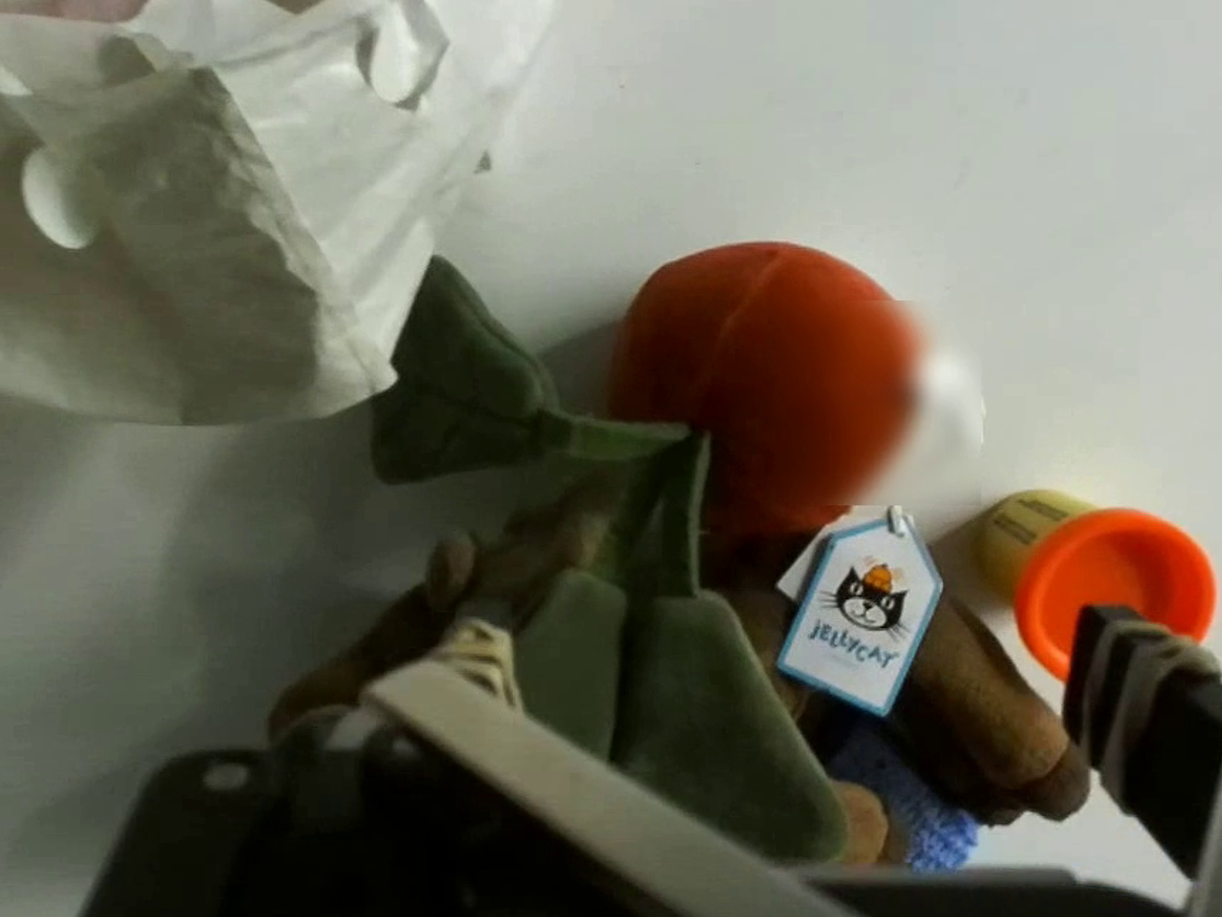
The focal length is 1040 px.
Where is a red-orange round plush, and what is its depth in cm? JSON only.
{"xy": [762, 358], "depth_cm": 25.4}
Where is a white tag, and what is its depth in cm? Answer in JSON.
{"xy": [862, 610], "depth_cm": 28.7}
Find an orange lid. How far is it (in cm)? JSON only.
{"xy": [1121, 580], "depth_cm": 28.6}
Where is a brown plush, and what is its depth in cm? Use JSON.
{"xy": [984, 685], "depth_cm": 29.5}
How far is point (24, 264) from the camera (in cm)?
21.3
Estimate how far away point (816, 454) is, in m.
0.26
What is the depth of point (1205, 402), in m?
0.31
